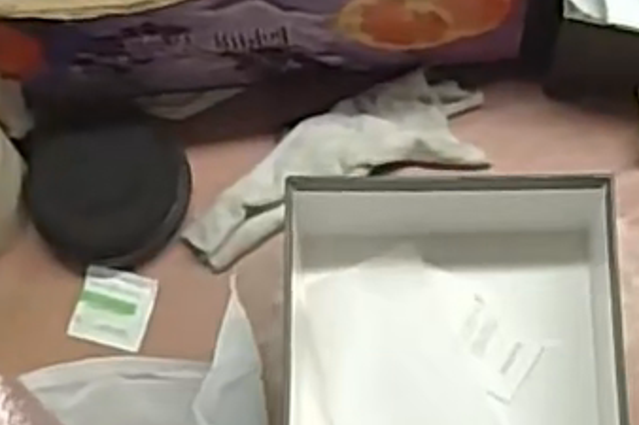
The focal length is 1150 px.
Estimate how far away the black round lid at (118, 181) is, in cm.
67.9
